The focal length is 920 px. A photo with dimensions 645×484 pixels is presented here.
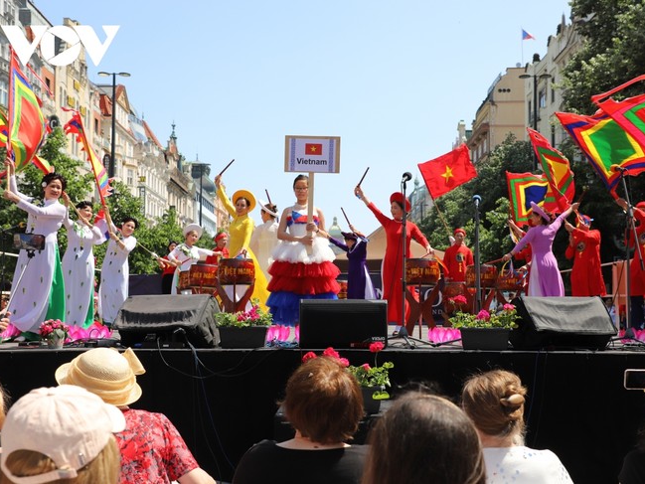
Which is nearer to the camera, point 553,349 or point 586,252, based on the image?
point 553,349

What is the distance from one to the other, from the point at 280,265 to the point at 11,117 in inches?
145

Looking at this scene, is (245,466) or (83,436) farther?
(245,466)

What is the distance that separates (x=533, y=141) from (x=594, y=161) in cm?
368

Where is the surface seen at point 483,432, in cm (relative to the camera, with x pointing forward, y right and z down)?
(339, 60, 71)

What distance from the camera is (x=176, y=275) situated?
17.1 metres

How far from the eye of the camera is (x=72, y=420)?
80.2 inches

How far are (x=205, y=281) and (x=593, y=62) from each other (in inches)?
693

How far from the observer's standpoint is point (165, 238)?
4570 centimetres

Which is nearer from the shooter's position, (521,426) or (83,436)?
(83,436)

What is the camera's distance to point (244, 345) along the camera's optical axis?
24.2 ft

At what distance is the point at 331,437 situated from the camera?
3.27m

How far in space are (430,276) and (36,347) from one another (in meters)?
5.14

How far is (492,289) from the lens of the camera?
15.3 meters

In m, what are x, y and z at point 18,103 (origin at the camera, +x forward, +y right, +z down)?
(11.16, -3.68, -1.67)

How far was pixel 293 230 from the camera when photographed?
1180 centimetres

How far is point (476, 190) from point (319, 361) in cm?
4979

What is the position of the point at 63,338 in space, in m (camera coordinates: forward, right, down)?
(7.45, -2.10, 0.78)

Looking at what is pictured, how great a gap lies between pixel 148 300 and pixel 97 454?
5728mm

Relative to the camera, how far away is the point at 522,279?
44.8ft

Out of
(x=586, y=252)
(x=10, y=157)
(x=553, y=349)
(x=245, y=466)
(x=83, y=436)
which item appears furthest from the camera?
(x=586, y=252)

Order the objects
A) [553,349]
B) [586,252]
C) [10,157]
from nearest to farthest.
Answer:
[553,349]
[10,157]
[586,252]

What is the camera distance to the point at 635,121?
11397 mm
